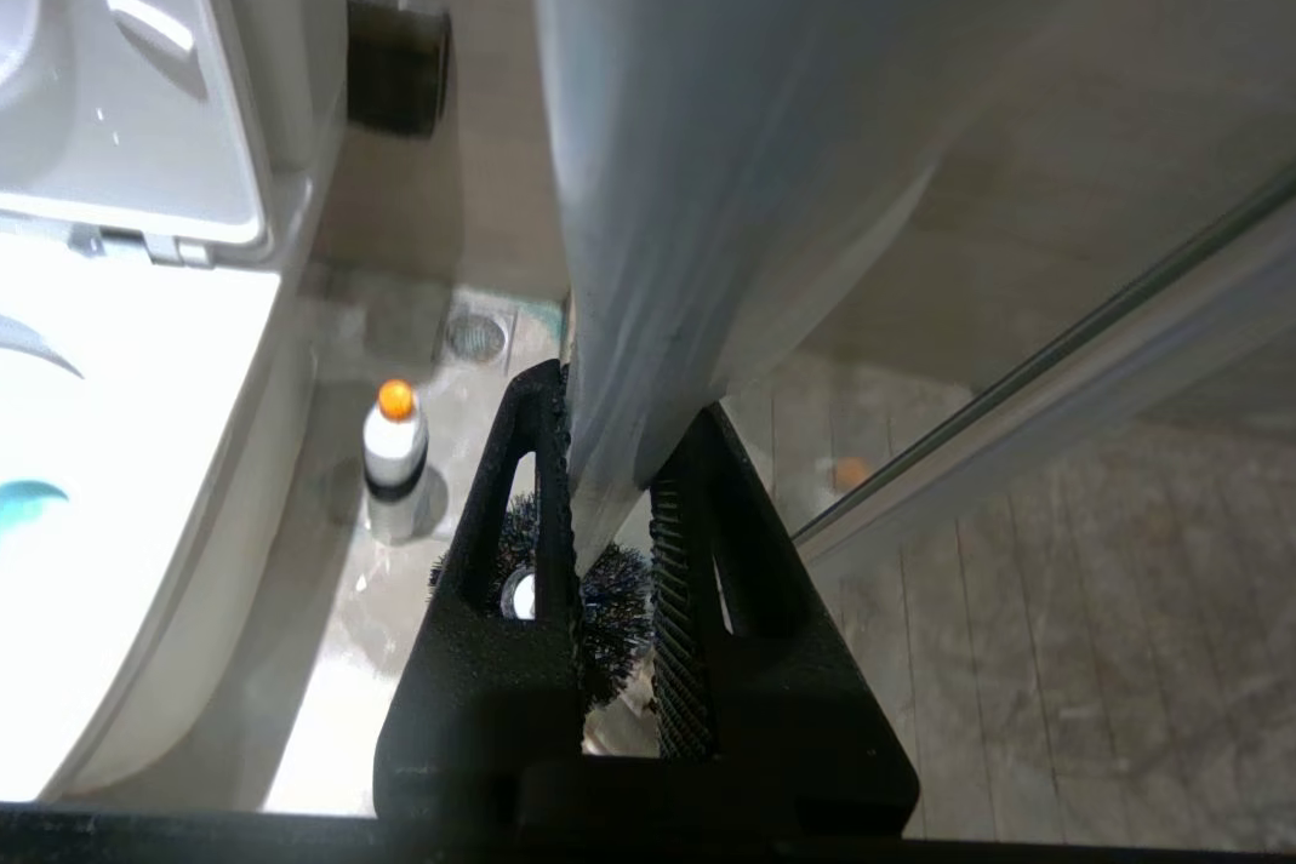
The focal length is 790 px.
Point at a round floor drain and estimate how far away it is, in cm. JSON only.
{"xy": [475, 335], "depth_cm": 106.6}
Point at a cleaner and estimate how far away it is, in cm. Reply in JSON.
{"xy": [395, 438], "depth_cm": 71.5}
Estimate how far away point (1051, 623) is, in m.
0.971
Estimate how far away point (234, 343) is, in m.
0.538
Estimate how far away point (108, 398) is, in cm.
50.9
